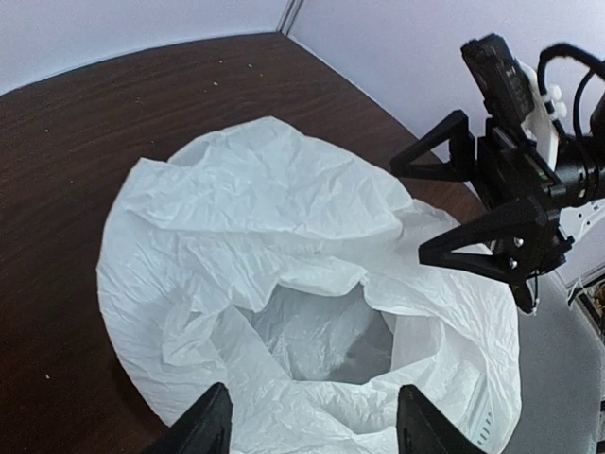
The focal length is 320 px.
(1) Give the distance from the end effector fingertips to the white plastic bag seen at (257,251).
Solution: 8.2 centimeters.
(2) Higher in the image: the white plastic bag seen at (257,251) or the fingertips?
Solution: The white plastic bag seen at (257,251).
